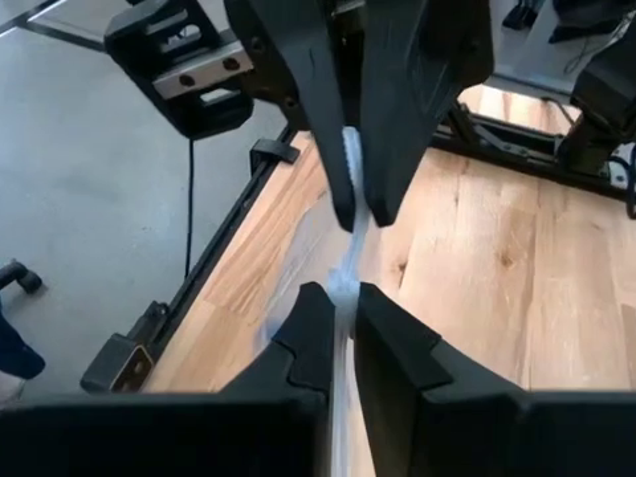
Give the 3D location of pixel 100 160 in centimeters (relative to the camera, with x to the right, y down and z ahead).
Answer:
(-81.1, -28.8, 155.7)

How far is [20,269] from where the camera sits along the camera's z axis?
1182 millimetres

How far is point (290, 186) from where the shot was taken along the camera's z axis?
528mm

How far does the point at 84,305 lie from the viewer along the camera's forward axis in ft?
3.922

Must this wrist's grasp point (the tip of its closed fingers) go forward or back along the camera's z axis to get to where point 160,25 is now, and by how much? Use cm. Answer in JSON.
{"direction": "forward", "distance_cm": 4.7}

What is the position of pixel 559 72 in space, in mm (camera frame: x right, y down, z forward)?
(1168, -805, 2114)

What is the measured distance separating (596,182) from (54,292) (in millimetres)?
1318

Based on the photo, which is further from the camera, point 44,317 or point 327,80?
point 44,317

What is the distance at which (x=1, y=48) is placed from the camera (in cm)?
196.8

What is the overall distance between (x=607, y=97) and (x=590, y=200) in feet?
0.453

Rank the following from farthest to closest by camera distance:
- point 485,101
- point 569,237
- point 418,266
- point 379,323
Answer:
1. point 485,101
2. point 569,237
3. point 418,266
4. point 379,323

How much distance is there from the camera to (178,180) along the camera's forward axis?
1511mm

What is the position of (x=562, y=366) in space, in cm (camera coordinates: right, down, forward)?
(22.9, 12.0, 41.2)

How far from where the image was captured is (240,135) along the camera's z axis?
1.682 m

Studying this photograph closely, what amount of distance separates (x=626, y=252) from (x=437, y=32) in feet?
1.638

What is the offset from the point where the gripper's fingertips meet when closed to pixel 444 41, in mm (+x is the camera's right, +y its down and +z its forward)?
(33, -78, 22)

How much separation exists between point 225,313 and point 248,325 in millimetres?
26

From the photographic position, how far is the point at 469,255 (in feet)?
1.592

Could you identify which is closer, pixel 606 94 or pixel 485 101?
pixel 606 94

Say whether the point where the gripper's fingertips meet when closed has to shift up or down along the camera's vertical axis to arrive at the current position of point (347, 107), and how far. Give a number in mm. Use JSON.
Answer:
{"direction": "up", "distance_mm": 52}

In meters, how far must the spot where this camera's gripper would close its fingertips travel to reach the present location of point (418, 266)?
0.374

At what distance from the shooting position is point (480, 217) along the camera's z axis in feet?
1.708

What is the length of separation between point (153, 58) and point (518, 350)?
40.2cm

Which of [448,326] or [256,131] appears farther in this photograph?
[256,131]

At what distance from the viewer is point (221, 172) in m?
1.550

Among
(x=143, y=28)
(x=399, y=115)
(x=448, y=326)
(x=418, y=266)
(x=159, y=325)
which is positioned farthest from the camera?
(x=418, y=266)

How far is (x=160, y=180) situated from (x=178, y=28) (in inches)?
56.95
